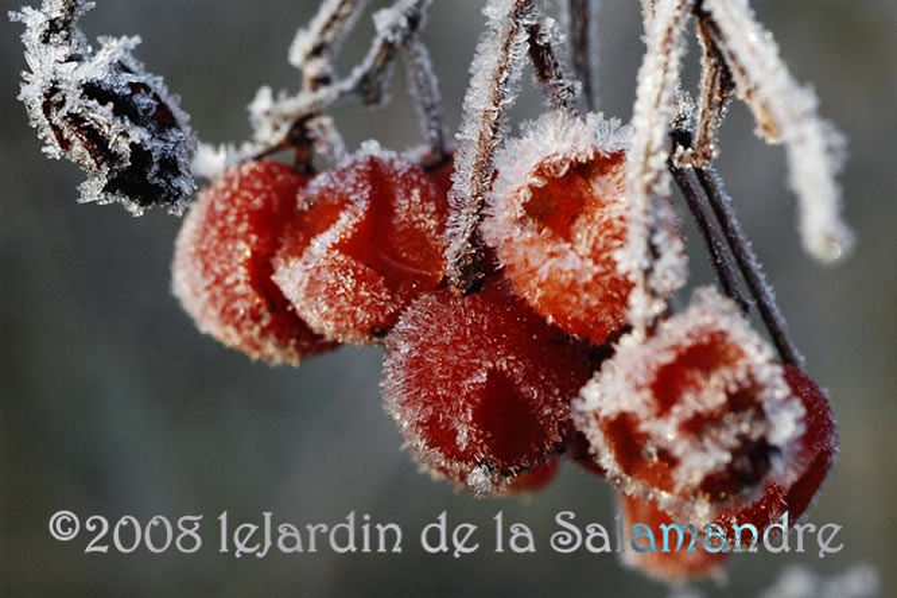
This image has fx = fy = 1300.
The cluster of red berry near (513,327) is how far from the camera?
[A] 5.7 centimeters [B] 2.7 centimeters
A

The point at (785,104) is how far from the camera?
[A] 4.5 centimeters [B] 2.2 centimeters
A

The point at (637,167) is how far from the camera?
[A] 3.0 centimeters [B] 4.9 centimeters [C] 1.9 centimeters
B

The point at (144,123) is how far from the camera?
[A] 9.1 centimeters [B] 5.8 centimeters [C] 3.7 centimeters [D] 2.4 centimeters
B

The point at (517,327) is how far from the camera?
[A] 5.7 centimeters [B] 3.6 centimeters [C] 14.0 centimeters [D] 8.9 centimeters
A

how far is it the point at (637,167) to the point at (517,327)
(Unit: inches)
0.4 inches

